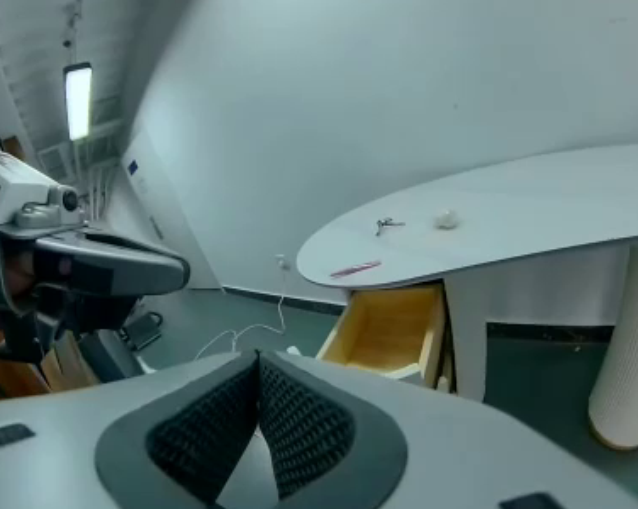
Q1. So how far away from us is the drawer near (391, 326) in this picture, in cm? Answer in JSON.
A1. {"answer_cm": 68.9}

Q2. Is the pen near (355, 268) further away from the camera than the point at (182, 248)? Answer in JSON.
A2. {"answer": false}

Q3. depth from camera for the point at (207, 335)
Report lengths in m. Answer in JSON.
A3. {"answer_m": 2.024}

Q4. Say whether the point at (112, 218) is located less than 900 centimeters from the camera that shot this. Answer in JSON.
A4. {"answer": true}

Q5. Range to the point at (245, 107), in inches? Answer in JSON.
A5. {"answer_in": 48.5}

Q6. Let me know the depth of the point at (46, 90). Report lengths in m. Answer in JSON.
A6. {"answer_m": 1.150}

